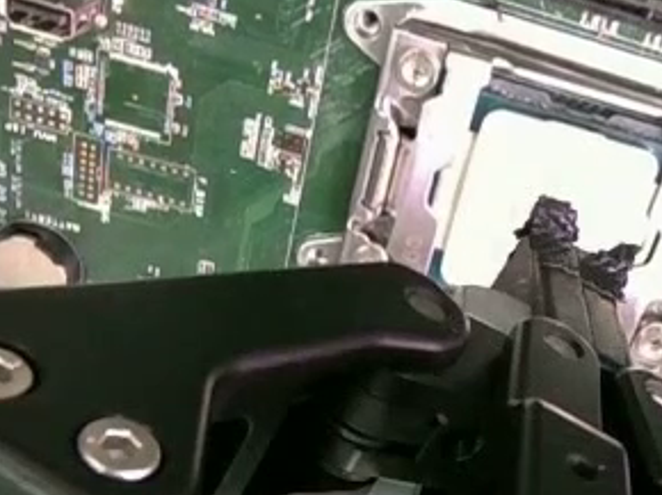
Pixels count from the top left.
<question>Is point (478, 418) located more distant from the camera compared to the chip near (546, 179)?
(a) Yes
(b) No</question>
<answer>(b)</answer>
